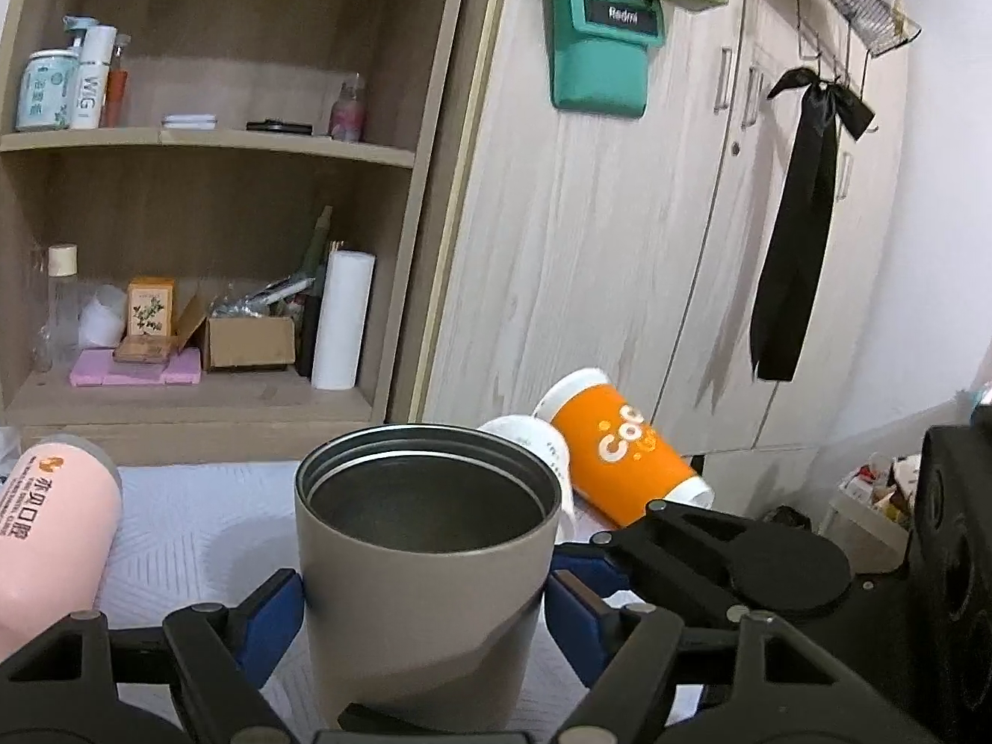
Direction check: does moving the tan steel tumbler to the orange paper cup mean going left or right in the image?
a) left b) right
b)
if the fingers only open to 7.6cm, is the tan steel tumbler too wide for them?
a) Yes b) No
b)
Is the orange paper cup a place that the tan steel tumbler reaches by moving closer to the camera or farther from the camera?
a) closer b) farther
b)
